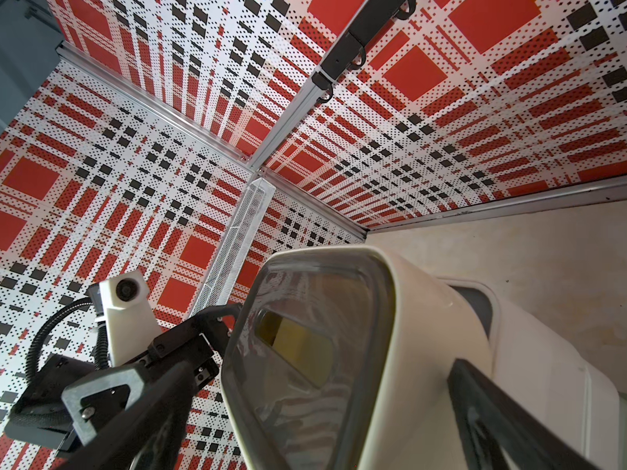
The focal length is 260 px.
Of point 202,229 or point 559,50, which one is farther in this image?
point 202,229

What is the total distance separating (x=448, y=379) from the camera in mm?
97

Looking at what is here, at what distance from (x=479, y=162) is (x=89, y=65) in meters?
0.909

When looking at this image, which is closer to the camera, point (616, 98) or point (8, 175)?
point (616, 98)

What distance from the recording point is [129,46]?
21.39 inches

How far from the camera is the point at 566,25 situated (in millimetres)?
292

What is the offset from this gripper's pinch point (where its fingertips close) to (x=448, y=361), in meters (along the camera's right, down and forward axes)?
(0.049, -0.006, 0.002)

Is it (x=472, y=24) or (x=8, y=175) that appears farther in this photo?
(x=8, y=175)

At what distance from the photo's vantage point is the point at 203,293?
0.692 m

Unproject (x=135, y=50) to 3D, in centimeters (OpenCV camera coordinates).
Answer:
(-37.5, -36.2, 55.0)

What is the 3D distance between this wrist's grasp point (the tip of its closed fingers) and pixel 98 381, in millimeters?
192

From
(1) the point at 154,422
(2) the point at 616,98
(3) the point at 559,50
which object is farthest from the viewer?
(2) the point at 616,98

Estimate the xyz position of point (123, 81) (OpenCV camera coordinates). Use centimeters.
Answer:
(-47.5, -35.8, 65.7)

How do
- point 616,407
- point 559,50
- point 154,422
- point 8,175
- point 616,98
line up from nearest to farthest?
1. point 154,422
2. point 616,407
3. point 559,50
4. point 616,98
5. point 8,175

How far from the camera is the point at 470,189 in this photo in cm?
61.3

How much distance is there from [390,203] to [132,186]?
70.0 cm

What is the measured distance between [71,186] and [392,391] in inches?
31.60

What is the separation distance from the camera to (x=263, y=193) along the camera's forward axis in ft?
2.399

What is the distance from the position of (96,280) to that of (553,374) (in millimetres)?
800

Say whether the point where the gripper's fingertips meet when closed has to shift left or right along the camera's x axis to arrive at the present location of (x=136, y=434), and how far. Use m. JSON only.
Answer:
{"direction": "left", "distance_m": 0.049}

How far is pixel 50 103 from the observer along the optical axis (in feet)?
1.982

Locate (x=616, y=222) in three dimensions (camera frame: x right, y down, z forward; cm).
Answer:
(45.9, -1.8, 39.4)

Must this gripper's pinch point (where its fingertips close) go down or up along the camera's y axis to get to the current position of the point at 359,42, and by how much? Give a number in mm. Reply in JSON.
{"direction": "up", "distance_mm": 280}

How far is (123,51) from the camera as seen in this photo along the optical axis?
0.567m

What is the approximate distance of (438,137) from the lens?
500 mm

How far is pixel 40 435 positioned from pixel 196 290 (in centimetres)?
46.1

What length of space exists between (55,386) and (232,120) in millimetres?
565
